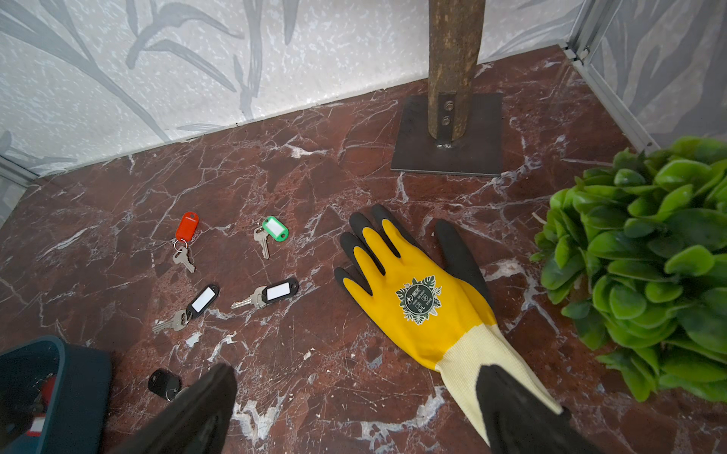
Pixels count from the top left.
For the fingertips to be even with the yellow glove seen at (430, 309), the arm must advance 13.0cm.
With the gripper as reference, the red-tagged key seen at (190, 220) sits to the left.
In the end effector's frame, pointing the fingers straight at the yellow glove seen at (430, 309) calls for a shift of 7.3cm right and 9.1cm down.
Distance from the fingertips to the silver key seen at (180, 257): 39.4cm.
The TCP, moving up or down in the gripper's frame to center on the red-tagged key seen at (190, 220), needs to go 8.0cm down.
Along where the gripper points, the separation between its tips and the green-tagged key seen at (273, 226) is 27.1cm.
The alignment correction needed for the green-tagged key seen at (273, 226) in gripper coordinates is 12.1cm left and 7.4cm down.
